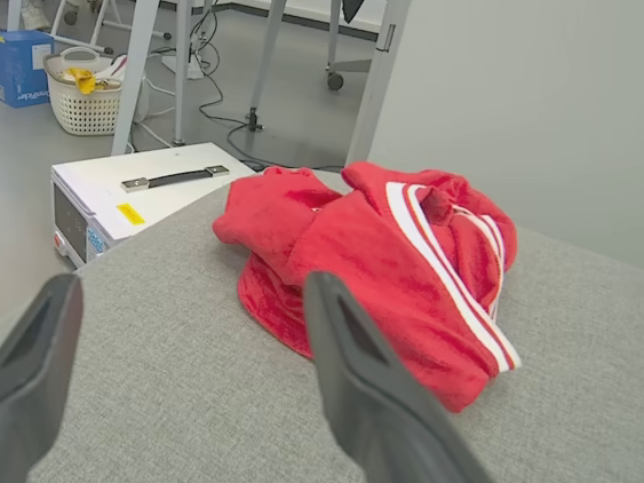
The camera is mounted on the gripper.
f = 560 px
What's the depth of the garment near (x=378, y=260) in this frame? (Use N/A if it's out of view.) 11.2 inches
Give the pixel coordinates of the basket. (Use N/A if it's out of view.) (x=87, y=93)
